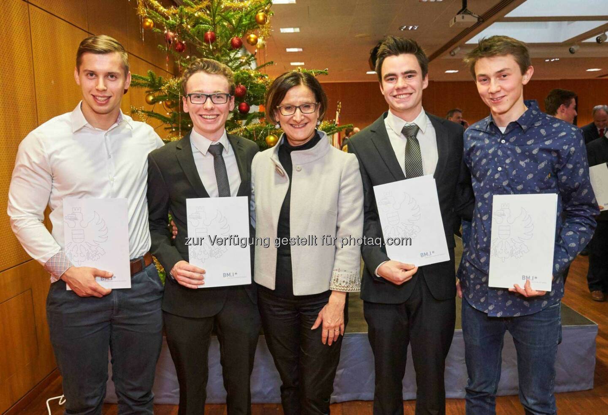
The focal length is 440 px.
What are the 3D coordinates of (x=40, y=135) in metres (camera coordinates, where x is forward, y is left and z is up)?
(1.65, 0.98, 0.27)

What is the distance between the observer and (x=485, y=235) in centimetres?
165

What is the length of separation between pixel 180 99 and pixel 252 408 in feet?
6.12

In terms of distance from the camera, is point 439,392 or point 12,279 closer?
point 439,392

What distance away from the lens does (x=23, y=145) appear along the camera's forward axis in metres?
1.65

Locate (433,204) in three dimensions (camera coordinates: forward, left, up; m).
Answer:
(1.64, -0.48, 0.01)

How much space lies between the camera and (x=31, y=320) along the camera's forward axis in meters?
2.79

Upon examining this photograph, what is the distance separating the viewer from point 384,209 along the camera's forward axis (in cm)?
165

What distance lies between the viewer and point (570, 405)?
2.45m

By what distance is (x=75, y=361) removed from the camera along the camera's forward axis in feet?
5.45

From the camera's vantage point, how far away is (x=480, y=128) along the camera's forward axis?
5.62 ft

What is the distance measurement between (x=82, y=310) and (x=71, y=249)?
0.23 metres

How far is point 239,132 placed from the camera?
9.03 ft

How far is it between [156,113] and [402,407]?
2.11 metres

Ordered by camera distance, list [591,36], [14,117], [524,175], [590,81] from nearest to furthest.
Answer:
[524,175] → [14,117] → [591,36] → [590,81]

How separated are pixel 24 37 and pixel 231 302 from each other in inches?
88.2

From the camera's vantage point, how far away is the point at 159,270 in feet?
9.07

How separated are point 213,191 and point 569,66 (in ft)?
44.3

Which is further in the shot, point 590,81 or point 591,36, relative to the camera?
point 590,81

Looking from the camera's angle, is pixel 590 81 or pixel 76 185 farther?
pixel 590 81

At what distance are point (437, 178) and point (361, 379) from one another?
1412 millimetres

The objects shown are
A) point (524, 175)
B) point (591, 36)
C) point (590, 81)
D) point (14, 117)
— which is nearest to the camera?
point (524, 175)

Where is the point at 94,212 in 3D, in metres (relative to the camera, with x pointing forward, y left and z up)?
(1.63, 0.78, -0.02)
